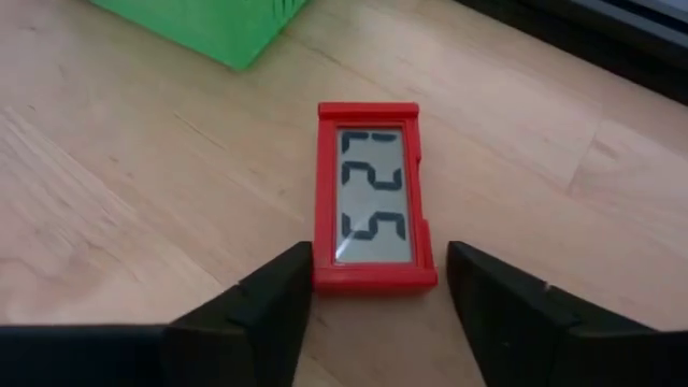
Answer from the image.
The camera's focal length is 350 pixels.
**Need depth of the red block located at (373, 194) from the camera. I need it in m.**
About 0.113 meters.

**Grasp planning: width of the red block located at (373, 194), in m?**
About 0.033 meters.

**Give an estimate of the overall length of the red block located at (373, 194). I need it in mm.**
About 64 millimeters.

